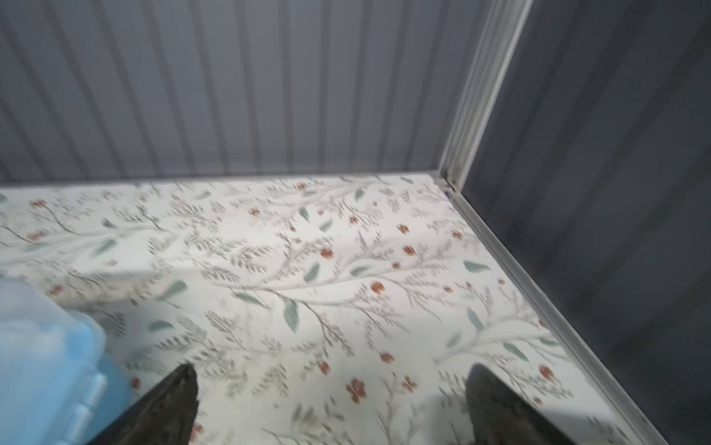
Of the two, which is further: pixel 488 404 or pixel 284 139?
pixel 284 139

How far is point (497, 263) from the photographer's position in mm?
361

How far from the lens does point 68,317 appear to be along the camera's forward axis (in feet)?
0.493

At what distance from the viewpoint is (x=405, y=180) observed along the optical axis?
481 millimetres

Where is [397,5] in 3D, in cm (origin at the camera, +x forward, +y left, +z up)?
(38.1, -5.5, 27.9)

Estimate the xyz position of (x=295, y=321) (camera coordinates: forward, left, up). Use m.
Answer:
(0.268, 0.061, -0.092)

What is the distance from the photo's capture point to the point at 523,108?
1.335 ft

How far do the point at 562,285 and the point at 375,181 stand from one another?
11.24 inches

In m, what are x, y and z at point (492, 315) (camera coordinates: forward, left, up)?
(0.303, -0.144, -0.092)

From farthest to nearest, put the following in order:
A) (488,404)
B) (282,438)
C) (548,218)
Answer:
(548,218)
(282,438)
(488,404)

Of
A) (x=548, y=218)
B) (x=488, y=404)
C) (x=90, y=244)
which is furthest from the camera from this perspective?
(x=548, y=218)

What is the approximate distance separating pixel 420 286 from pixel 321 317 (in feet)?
0.389

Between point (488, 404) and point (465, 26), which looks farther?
point (465, 26)

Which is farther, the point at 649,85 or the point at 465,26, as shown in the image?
the point at 465,26

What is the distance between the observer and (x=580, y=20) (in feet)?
1.070

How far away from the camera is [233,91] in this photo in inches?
15.70

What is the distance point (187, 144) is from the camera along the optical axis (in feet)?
1.412

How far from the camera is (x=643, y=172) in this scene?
0.280 metres

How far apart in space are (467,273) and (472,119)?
278mm

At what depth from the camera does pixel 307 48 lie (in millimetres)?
387

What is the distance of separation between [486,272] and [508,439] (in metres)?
0.296

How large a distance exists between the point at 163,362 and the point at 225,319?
0.058 meters

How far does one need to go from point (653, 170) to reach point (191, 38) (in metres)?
0.530
